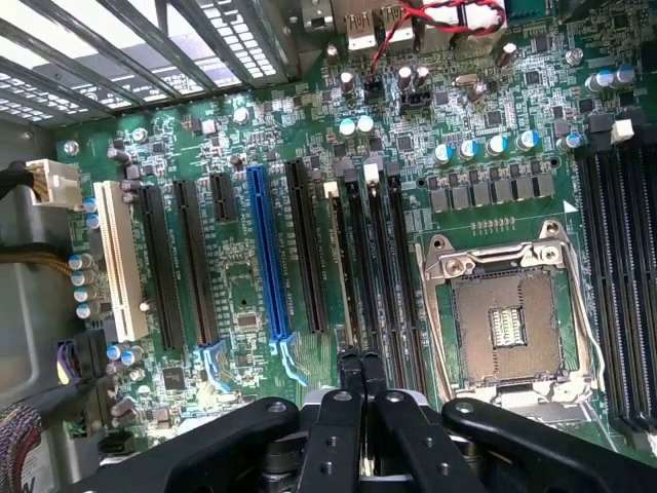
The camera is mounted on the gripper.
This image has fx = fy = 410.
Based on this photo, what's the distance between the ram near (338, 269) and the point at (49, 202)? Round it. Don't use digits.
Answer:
fifteen centimetres
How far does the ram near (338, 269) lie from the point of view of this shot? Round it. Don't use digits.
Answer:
twenty-one centimetres
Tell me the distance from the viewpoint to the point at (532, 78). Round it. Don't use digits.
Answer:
twenty centimetres
